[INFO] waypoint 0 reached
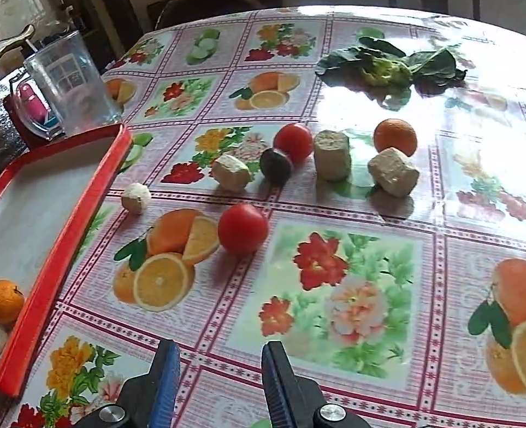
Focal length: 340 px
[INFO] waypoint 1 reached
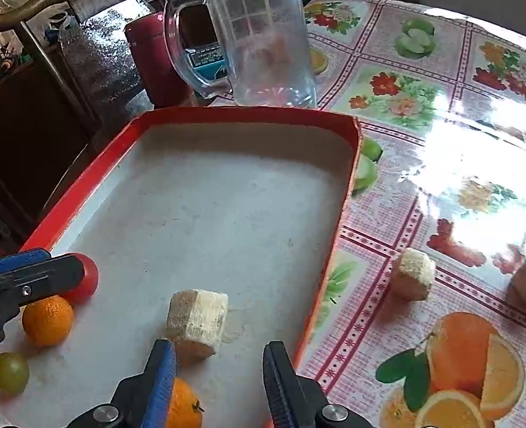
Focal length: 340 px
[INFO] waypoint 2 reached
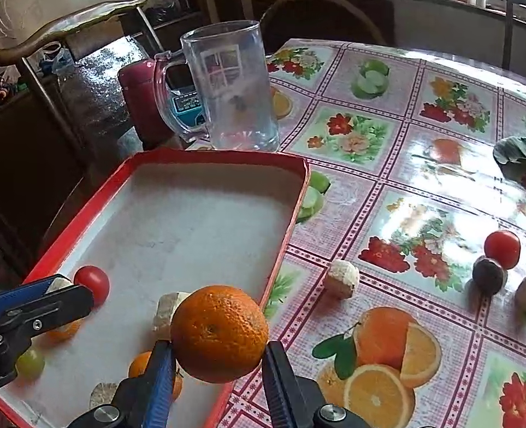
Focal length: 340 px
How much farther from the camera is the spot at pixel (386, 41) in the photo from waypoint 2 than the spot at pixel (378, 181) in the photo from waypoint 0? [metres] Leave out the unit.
1.167
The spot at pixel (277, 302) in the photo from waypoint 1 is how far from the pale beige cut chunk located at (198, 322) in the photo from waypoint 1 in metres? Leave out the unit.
0.049
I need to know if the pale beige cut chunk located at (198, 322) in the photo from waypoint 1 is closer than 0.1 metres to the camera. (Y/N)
N
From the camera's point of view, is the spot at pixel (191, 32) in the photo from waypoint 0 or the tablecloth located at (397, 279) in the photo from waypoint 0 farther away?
spot at pixel (191, 32) in the photo from waypoint 0
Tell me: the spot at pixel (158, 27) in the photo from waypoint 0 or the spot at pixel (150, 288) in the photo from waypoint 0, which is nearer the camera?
spot at pixel (150, 288) in the photo from waypoint 0
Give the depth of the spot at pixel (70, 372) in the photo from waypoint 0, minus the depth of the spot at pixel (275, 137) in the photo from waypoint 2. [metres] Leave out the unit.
-0.202
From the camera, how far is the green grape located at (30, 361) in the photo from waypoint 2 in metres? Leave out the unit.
0.188
